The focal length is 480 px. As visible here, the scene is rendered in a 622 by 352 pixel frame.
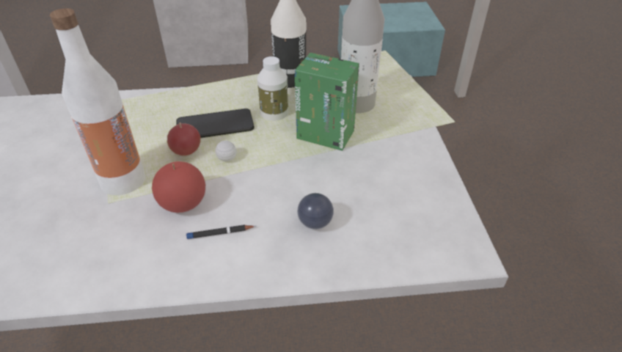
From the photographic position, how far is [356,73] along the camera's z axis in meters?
0.836

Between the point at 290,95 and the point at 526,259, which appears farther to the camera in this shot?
the point at 526,259

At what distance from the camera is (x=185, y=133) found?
0.846 meters

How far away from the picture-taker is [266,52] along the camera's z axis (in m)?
2.785

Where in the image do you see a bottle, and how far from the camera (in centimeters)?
(97, 111), 69.5 centimeters

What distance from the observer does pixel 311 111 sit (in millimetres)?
859

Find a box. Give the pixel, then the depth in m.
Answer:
[326, 100], 0.831 m

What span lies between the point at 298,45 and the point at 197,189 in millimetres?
388

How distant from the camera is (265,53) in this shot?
2772 mm

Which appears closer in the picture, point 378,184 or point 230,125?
point 378,184

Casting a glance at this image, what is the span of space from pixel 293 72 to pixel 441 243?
0.478m

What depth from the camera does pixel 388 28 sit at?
2413 mm

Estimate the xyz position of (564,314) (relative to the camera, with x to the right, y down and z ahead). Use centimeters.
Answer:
(81.1, 44.5, 153.2)

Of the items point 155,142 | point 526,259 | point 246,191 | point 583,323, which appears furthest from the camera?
point 526,259

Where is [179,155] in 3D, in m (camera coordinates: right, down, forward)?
(-0.238, -0.038, 0.865)

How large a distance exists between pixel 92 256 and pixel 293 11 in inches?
22.33

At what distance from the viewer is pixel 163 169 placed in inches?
29.30

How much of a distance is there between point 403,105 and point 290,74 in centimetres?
24.3

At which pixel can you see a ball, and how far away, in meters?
[315,210], 0.714 meters

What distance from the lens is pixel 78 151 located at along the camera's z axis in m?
0.891
